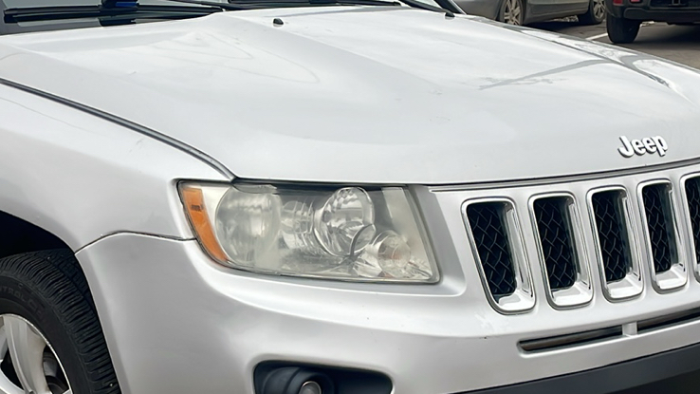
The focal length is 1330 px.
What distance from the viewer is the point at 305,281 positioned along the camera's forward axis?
8.24 feet

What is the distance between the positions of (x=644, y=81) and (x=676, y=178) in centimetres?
40

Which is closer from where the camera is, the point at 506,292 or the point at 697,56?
the point at 506,292

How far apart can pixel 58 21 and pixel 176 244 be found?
1.08 m

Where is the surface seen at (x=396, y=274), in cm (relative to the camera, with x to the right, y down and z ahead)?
(9, 15, 256)

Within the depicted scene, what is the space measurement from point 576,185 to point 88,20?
54.4 inches

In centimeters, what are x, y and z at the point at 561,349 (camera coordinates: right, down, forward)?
(40, 29, 259)

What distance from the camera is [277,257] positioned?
2.53 m

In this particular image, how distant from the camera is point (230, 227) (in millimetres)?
2528

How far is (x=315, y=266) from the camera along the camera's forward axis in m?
2.54

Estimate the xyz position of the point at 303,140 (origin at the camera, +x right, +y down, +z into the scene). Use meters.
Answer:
(-0.09, -0.11, 2.57)

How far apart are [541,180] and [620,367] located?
39 cm

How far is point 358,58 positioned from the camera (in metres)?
3.10

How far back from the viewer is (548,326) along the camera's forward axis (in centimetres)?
258

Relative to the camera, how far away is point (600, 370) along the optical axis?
103 inches

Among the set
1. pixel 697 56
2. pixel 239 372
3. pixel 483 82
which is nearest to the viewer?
pixel 239 372

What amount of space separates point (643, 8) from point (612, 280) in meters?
14.1

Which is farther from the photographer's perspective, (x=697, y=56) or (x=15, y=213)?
(x=697, y=56)

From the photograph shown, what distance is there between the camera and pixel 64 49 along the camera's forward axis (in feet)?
10.2

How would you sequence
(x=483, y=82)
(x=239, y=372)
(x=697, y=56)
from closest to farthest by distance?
(x=239, y=372)
(x=483, y=82)
(x=697, y=56)

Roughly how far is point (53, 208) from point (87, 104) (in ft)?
0.82

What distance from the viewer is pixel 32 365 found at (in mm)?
2947
